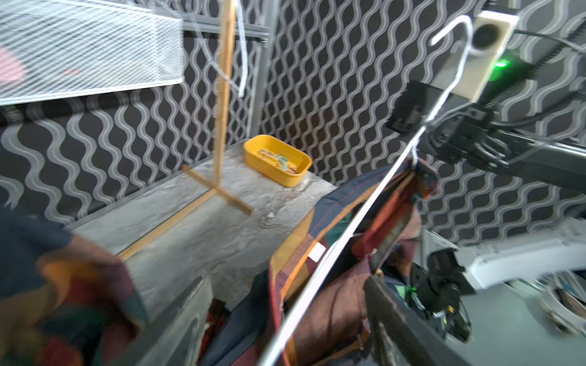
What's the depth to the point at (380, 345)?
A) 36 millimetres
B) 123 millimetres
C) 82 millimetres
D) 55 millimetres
C) 82 millimetres

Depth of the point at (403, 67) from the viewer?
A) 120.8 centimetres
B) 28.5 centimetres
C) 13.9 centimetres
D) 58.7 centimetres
D) 58.7 centimetres

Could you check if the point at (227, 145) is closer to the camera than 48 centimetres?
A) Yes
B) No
B) No

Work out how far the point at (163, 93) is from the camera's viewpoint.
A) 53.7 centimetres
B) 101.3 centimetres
A) 53.7 centimetres

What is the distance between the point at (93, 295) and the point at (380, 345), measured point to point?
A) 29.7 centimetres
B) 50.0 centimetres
A) 29.7 centimetres

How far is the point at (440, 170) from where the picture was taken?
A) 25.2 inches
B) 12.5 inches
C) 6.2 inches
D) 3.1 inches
A) 25.2 inches

